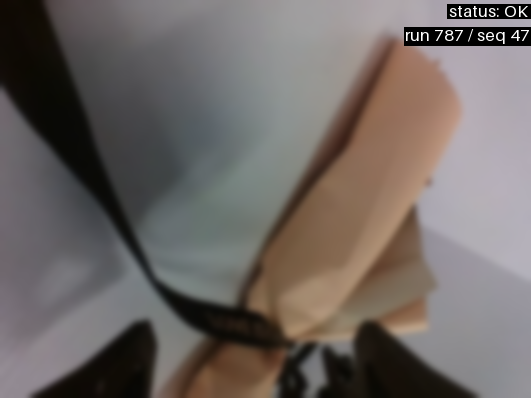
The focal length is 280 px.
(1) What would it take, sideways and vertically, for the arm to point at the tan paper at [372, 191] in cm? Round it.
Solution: Right: 7 centimeters, then up: 1 centimeter.
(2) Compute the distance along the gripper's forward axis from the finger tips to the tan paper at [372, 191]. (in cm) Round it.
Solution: 9 centimeters.
